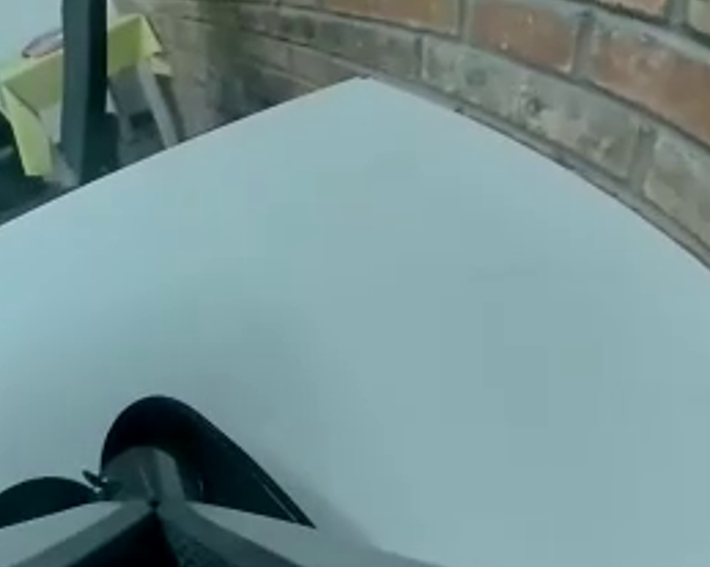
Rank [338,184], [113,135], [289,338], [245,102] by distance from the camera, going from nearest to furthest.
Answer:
1. [289,338]
2. [338,184]
3. [113,135]
4. [245,102]

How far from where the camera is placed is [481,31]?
0.375 metres

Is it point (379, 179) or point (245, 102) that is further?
point (245, 102)

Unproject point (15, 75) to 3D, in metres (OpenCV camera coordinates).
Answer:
(-1.103, -0.790, 1.034)

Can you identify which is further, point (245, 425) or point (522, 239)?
point (522, 239)

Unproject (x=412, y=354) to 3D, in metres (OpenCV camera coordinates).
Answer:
(0.033, 0.039, 0.247)

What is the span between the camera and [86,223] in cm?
34.3

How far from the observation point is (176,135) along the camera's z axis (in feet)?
5.658

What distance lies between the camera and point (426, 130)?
429 millimetres

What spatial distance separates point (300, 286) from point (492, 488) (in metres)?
0.163

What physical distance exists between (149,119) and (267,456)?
8.310 feet

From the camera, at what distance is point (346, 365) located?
0.241 metres

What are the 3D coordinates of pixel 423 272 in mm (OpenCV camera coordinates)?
(45, -7, 292)

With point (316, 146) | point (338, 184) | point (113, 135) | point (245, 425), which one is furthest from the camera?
point (113, 135)

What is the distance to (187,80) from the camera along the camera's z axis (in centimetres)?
125.5

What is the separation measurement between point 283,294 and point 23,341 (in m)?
0.202

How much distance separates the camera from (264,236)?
32.0 centimetres

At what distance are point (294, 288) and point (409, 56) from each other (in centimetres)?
33.0

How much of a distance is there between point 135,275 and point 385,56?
1.293ft

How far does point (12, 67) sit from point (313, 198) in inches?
64.16

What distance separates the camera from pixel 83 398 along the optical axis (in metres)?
0.211

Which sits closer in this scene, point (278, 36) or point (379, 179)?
point (379, 179)

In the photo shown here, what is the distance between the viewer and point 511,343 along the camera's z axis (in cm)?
25.4
